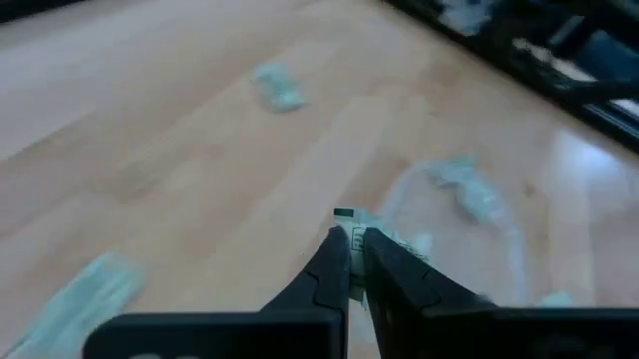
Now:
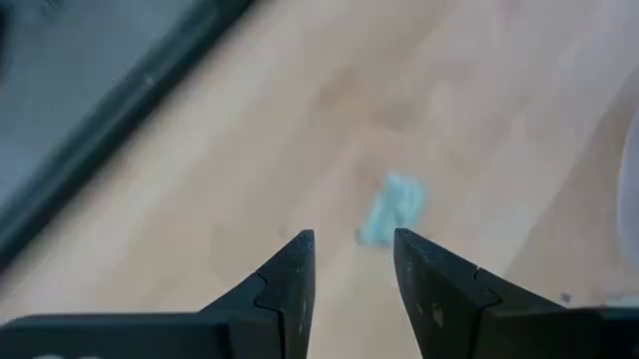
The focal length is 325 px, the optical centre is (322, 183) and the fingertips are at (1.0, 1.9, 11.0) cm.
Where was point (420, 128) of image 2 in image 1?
[158, 200]
